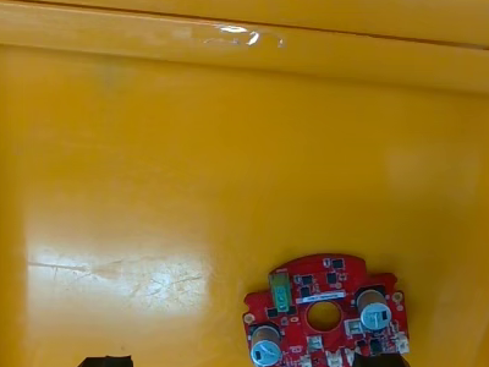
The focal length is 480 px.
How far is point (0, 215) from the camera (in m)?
0.262
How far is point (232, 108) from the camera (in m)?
0.237
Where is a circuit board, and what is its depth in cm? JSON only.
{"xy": [318, 319], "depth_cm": 27.7}
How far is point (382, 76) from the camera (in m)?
0.165
